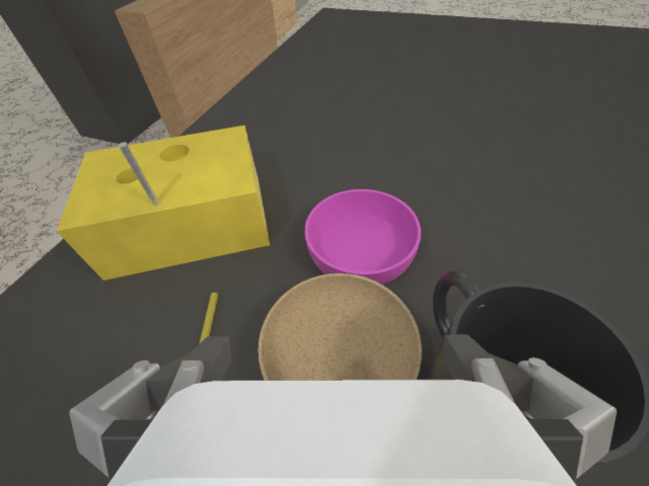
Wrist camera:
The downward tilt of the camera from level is 50 degrees.
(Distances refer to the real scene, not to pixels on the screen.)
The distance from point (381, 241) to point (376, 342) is 11.4 cm.
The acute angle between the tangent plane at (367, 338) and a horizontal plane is 1 degree.
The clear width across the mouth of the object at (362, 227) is 10.7 cm.
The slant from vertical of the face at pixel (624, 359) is 0 degrees.
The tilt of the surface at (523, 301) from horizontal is 90 degrees.
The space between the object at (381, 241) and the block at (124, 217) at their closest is 4.2 cm.
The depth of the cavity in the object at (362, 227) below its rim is 3.0 cm.
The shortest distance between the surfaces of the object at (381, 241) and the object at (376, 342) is 0.6 cm.
